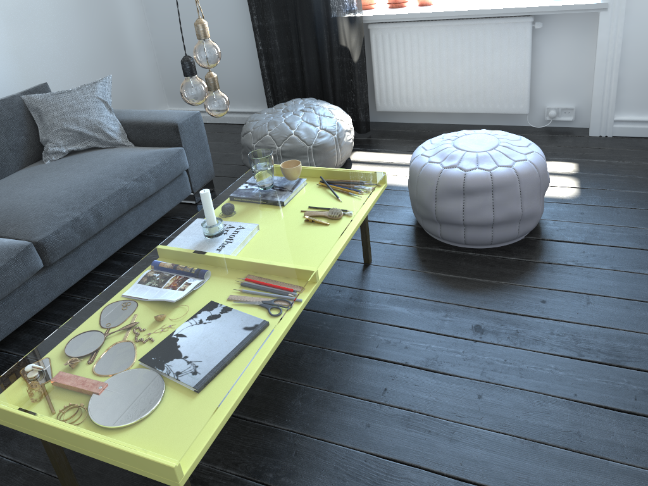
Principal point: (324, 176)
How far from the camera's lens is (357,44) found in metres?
3.50

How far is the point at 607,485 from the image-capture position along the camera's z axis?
1.38 metres

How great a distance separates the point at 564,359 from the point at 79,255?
190 centimetres

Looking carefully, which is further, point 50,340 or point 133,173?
point 50,340

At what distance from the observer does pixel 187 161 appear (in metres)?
2.94

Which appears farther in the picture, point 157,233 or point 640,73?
point 640,73

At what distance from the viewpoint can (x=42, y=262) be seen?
218 centimetres

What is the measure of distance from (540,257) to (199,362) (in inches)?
376

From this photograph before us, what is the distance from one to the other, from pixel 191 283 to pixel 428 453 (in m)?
10.5

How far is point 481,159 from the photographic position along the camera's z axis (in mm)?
2305

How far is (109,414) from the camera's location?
1018 centimetres

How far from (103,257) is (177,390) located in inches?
350

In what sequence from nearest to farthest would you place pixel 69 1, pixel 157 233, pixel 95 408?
pixel 157 233 < pixel 69 1 < pixel 95 408

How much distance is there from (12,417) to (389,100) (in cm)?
294

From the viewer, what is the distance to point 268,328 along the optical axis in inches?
424

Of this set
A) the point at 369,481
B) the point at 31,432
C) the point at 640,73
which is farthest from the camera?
the point at 640,73

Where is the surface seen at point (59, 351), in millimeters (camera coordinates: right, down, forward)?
(-5130, 3389, 10794)

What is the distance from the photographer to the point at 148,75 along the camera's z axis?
4.31 m

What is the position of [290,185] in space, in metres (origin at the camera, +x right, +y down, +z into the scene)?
(-0.73, 0.20, 11.94)

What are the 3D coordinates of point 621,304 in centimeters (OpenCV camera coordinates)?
(104, 45, 196)

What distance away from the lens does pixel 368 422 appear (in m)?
1.63

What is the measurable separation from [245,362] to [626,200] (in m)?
9.09

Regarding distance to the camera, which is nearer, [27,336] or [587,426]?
[587,426]
